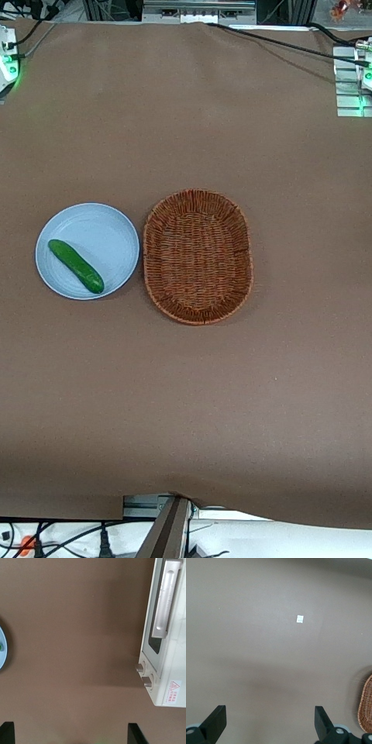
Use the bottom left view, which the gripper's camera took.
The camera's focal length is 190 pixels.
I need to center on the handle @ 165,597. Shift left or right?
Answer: right
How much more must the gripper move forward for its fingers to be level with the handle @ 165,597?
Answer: about 192 millimetres
